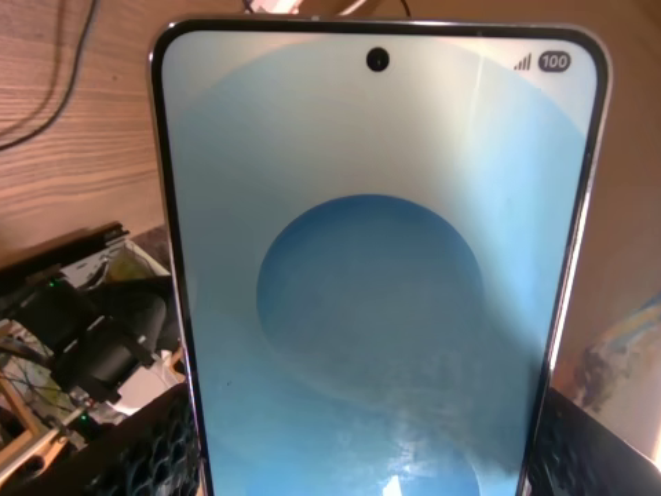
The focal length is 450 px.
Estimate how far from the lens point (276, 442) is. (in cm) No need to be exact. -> It's 10 centimetres away.
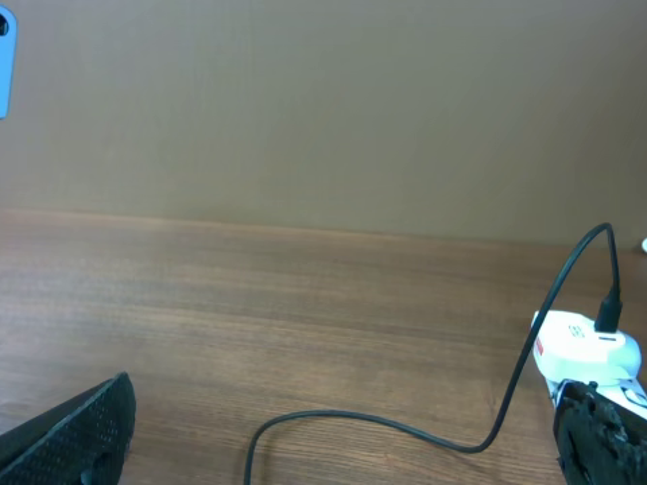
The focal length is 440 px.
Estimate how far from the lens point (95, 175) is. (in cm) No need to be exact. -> It's 70 centimetres away.
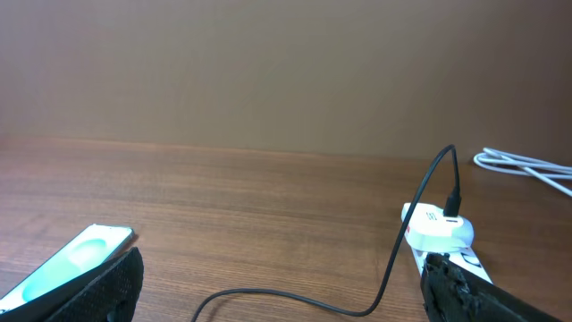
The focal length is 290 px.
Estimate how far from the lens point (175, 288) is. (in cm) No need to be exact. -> It's 31 centimetres away.
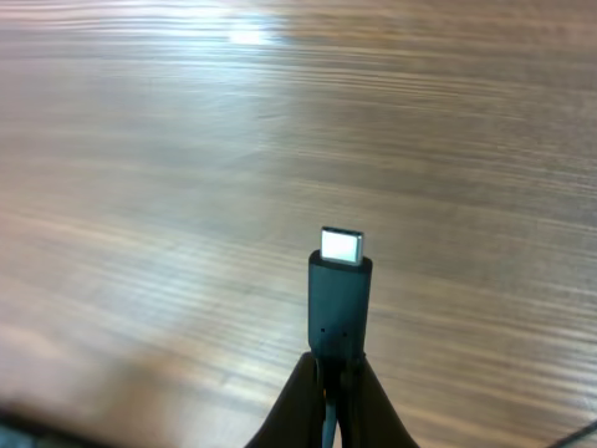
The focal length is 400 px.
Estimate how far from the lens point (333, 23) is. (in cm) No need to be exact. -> It's 21 centimetres away.
